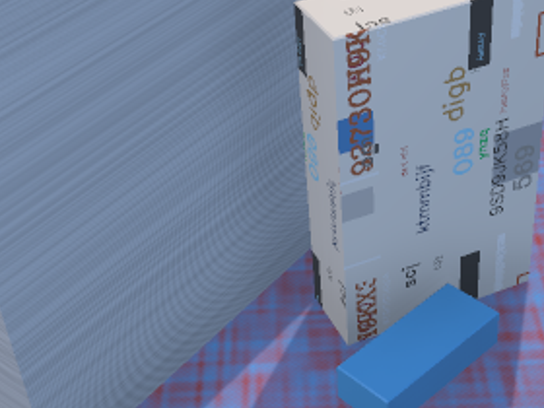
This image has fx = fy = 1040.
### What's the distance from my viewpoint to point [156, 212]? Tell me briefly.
Approximately 423 mm.

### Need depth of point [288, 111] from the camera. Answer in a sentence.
Point [288, 111] sits about 477 mm away.

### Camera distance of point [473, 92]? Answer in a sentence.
It's 422 mm away.

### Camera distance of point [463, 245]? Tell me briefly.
470 mm.

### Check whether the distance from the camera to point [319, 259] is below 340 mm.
no

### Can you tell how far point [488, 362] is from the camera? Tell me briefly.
Approximately 463 mm.

